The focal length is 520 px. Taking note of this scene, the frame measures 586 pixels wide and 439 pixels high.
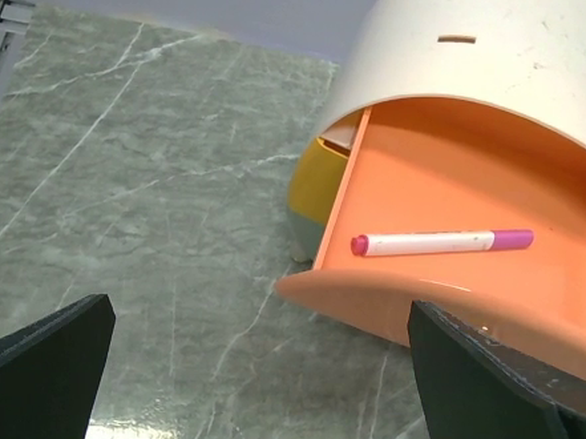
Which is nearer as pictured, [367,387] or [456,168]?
[456,168]

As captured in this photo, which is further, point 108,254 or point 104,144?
point 104,144

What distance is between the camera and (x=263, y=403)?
1.389 feet

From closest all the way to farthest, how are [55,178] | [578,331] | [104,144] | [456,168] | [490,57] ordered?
[578,331] → [490,57] → [456,168] → [55,178] → [104,144]

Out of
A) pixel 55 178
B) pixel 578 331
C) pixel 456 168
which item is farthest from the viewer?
pixel 55 178

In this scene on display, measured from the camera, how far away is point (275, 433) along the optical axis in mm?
414

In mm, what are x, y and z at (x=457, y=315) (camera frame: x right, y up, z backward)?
(80, -47, -253)

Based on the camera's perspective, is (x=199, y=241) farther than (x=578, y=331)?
Yes

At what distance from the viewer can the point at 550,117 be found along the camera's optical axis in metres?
0.295

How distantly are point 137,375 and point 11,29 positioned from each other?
1.353 feet

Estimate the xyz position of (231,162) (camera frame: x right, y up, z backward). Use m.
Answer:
(-0.063, 0.057, -0.536)

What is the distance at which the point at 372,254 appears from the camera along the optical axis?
308 millimetres

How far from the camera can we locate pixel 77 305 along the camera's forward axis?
5.11 inches

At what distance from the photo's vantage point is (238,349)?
44.1 cm

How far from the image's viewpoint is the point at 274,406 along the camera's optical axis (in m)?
0.425

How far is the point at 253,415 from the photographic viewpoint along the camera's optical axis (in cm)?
41.6

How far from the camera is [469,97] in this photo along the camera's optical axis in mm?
294

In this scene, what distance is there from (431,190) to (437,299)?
11.7 centimetres

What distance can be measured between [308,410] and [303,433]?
19mm

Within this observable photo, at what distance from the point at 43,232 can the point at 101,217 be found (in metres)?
0.051

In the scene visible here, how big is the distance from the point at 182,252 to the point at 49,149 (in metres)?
0.162

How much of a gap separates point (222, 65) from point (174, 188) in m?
0.177

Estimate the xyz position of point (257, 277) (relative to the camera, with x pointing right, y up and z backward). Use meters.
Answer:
(-0.033, -0.054, -0.479)
